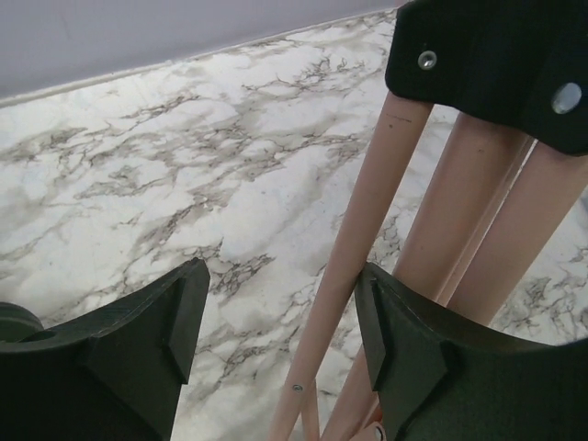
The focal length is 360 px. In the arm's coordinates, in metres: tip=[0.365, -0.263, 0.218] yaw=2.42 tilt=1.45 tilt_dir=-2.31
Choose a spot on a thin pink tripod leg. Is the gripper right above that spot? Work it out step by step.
Thin pink tripod leg: pixel (402, 118)
Where the gripper would land: (259, 370)
Gap right in the image ≈ 0.029 m
Gap up in the image ≈ 0.018 m
Image right, in the arm's axes = (cos(yaw), sin(yaw)) = (cos(2.42), sin(2.42)) = (-0.751, 0.661)
Image up, in the arm's axes = (-sin(yaw), cos(yaw)) = (-0.661, -0.751)
Move = gap right × image right + gap up × image up = 0.029 × (-0.751, 0.661) + 0.018 × (-0.661, -0.751) = (-0.034, 0.006) m
Goal = tip + move = (0.365, -0.263) + (-0.034, 0.006) = (0.331, -0.257) m
Distance to move = √((-0.034)² + 0.006²) = 0.035 m
Lined up (within 0.02 m)? 0.035 ≥ 0.02, so no
